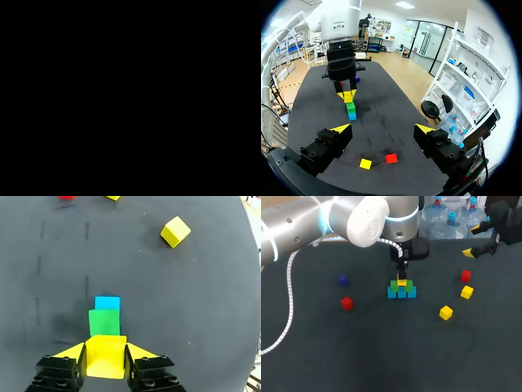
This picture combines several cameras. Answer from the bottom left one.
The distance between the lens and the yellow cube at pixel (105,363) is 9.4 centimetres.
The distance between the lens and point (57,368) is 6.2 centimetres.
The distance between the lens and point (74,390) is 5.8 centimetres.
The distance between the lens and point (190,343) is 20.4 centimetres.
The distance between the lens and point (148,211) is 20.8 centimetres.
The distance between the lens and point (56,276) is 19.3 centimetres.
